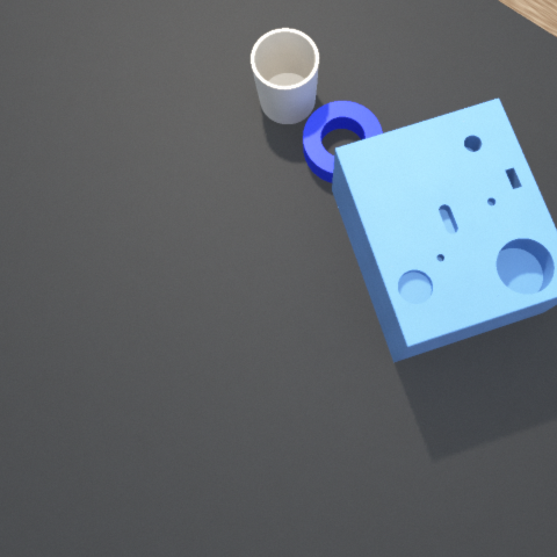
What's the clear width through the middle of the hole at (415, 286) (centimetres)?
2cm
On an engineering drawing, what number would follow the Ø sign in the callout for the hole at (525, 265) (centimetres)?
3cm
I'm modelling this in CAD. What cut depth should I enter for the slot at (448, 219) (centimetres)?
1cm
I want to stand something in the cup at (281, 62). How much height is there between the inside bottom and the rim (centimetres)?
5cm
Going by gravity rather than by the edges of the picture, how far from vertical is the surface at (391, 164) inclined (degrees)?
90 deg
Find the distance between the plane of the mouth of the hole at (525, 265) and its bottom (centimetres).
2cm
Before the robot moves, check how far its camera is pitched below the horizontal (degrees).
76 deg
